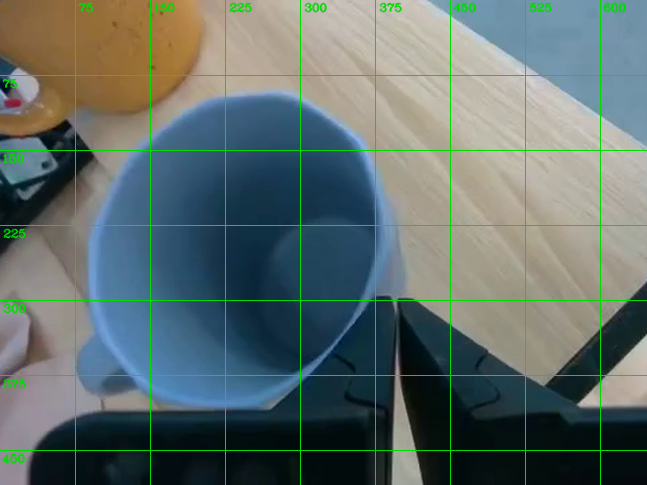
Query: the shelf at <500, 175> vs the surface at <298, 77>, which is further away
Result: surface at <298, 77>
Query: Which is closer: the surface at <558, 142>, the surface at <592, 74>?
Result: surface at <558, 142>
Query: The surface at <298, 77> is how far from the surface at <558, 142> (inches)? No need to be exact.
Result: 5
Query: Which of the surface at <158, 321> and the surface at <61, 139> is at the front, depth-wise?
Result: surface at <158, 321>
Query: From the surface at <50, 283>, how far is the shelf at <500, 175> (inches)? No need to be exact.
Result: 17
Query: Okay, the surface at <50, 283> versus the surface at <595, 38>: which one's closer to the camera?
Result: surface at <50, 283>
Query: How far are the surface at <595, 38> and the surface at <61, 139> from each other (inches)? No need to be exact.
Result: 52
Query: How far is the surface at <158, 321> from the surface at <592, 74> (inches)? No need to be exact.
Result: 53
